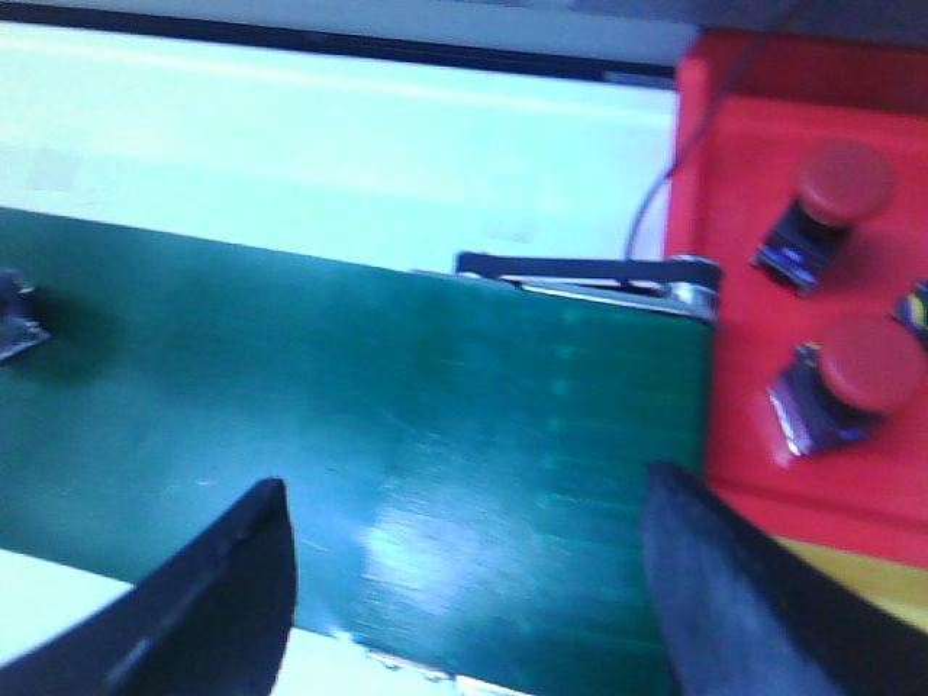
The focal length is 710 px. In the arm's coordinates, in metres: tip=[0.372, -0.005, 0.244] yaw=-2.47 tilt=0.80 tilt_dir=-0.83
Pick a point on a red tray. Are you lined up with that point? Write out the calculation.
Red tray: pixel (856, 499)
Spot straight below the gripper: (513, 602)
Offset right in the image ≈ 0.153 m
Offset up in the image ≈ 0.045 m
Image right, in the arm's axes = (cos(yaw), sin(yaw)) = (cos(-2.47), sin(-2.47)) = (-0.783, -0.622)
Image up, in the arm's axes = (-sin(yaw), cos(yaw)) = (0.622, -0.783)
Move = offset right × image right + offset up × image up = 0.153 × (-0.783, -0.622) + 0.045 × (0.622, -0.783) = (-0.092, -0.130) m
Goal = tip + move = (0.372, -0.005) + (-0.092, -0.130) = (0.280, -0.135) m
Length of the move = √((-0.092)² + (-0.130)²) = 0.159 m
Lined up (within 0.02 m)? 0.159 ≥ 0.02, so no
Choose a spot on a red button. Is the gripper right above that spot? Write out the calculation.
Red button: pixel (872, 361)
Spot straight below the gripper: (513, 602)
Offset right in the image ≈ 0.137 m
Offset up in the image ≈ 0.080 m
Image right, in the arm's axes = (cos(yaw), sin(yaw)) = (cos(-2.47), sin(-2.47)) = (-0.783, -0.622)
Image up, in the arm's axes = (-sin(yaw), cos(yaw)) = (0.622, -0.783)
Move = offset right × image right + offset up × image up = 0.137 × (-0.783, -0.622) + 0.080 × (0.622, -0.783) = (-0.058, -0.148) m
Goal = tip + move = (0.372, -0.005) + (-0.058, -0.148) = (0.314, -0.153) m
Length of the move = √((-0.058)² + (-0.148)²) = 0.159 m
Lined up (within 0.02 m)? 0.159 ≥ 0.02, so no
